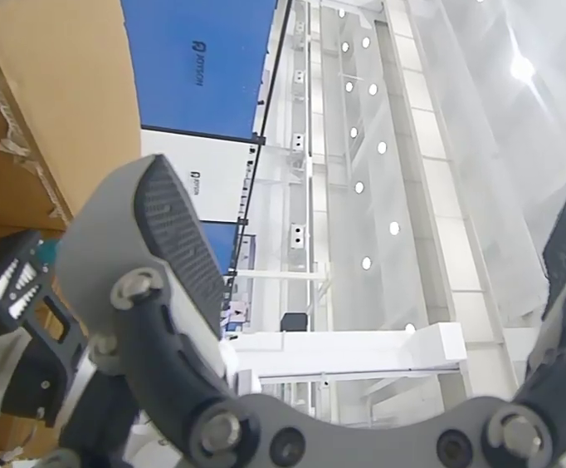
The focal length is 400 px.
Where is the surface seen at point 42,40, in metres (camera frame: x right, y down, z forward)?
(-0.185, -0.147, 0.318)

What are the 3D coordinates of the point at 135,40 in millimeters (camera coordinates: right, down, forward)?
(-947, -1221, 2564)

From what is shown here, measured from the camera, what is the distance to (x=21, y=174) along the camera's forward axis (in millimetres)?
421

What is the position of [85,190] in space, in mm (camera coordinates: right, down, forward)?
(-221, -50, 493)

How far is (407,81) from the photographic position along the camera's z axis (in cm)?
607.9

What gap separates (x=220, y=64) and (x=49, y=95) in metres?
2.548

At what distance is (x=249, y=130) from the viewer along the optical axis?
10.666ft

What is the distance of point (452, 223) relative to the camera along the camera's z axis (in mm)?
5399

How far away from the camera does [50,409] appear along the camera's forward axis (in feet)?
1.081

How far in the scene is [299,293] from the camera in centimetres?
755.5

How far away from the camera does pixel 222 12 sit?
7.676 ft

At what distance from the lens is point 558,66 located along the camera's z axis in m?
4.099

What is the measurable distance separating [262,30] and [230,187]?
1.791 metres

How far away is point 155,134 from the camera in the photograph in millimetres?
3340
